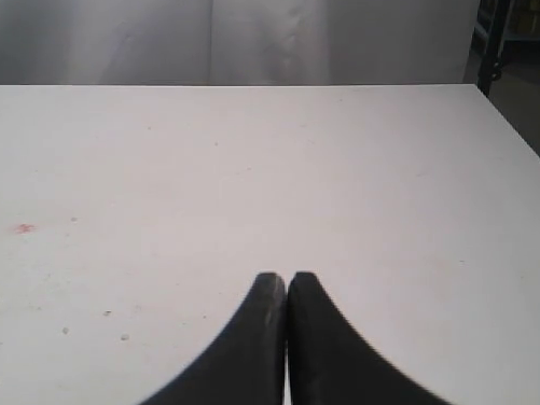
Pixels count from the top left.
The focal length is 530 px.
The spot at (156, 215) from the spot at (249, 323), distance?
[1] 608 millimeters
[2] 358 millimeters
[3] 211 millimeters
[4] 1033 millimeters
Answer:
2
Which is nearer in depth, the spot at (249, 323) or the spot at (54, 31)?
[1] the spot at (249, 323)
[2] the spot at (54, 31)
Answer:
1
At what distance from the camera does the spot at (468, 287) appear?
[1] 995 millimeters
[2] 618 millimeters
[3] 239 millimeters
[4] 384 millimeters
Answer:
4
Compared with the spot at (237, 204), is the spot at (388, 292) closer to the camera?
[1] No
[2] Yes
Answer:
2
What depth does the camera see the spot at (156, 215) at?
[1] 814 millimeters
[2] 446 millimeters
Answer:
2
